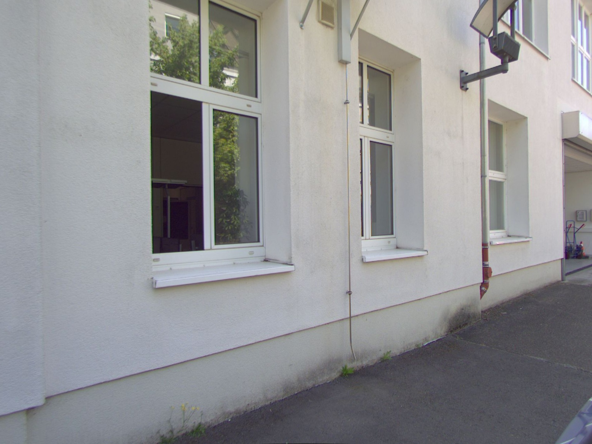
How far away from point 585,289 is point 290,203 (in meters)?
7.07

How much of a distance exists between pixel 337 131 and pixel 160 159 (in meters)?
5.14

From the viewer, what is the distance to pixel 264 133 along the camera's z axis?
3464 millimetres

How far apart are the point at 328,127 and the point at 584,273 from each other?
29.9 ft

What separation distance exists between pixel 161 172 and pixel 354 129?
15.7ft

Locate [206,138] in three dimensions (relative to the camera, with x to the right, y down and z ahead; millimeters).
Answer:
(-750, -676, 3090)

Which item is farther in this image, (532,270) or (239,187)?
(532,270)

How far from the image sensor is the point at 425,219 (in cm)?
444

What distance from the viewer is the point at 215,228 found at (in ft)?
10.3

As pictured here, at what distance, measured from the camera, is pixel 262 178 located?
3.44m

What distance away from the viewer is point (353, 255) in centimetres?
360

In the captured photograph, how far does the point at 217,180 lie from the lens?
3066 millimetres

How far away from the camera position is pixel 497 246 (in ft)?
19.6

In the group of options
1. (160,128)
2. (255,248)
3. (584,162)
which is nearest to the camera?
(255,248)

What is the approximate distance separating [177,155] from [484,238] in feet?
19.7

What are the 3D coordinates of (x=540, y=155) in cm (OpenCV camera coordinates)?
(492, -130, 727)

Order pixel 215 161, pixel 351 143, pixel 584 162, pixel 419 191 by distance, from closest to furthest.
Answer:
pixel 215 161
pixel 351 143
pixel 419 191
pixel 584 162

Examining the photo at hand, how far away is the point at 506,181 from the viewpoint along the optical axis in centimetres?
750

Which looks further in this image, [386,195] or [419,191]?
[386,195]

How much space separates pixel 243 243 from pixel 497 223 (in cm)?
625

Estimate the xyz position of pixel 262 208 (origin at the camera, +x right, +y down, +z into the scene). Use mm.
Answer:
(-312, -121, 3427)

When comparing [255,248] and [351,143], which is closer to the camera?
[255,248]

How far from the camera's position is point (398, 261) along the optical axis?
4069mm
